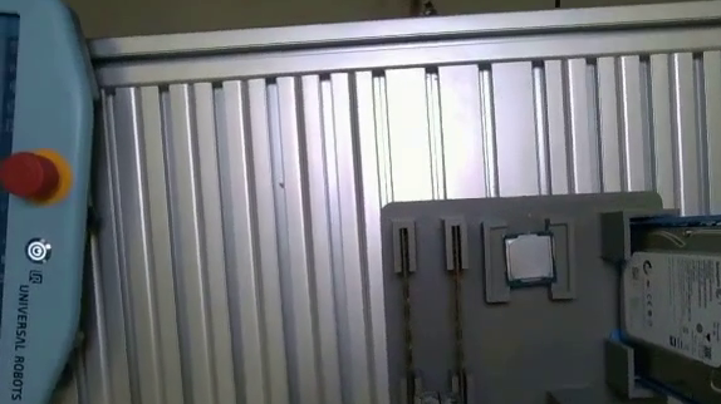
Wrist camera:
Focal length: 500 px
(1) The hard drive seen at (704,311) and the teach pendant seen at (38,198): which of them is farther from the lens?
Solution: The teach pendant.
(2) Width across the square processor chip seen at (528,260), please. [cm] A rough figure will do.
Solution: Approximately 3 centimeters.
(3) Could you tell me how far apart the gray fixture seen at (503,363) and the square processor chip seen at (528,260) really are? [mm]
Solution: Approximately 78 millimeters.
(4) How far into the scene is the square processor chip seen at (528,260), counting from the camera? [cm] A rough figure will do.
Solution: Approximately 35 centimeters.
